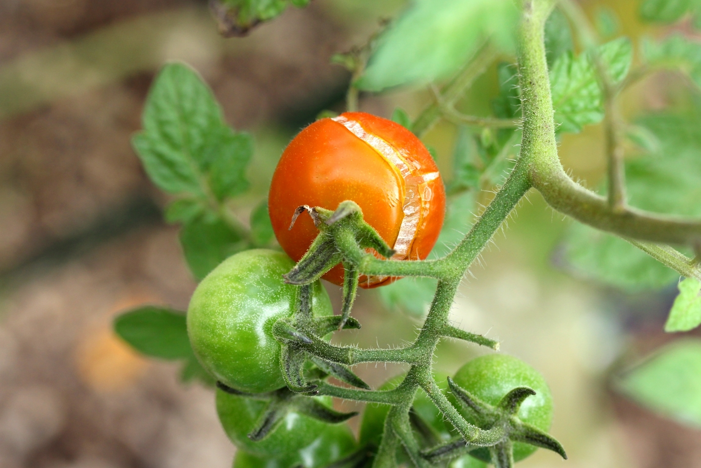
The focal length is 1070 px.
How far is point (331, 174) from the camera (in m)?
0.21
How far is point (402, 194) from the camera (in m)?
0.21
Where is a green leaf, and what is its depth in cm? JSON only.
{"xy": [441, 28], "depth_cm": 16.4}
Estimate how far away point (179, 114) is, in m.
0.29
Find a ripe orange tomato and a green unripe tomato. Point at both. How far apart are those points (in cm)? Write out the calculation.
Ripe orange tomato: pixel (362, 180), depth ≈ 21.2 cm
Green unripe tomato: pixel (244, 318), depth ≈ 21.5 cm
Offset in the image plane ≈ 3.6 cm
Depth offset = 21.5 − 21.2 = 0.3 cm
Distance = √(offset in the image plane² + depth offset²) = √(3.6² + 0.3²) = 3.6 cm
